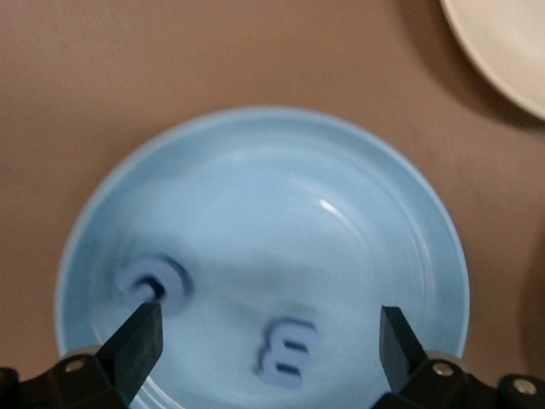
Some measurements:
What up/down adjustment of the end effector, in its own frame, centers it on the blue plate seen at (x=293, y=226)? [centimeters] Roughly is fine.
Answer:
up by 4 centimeters
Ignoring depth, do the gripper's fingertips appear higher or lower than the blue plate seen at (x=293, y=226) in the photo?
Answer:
lower
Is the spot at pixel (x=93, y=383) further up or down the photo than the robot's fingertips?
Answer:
down
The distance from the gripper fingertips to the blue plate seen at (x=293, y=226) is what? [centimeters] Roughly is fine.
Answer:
5 centimeters
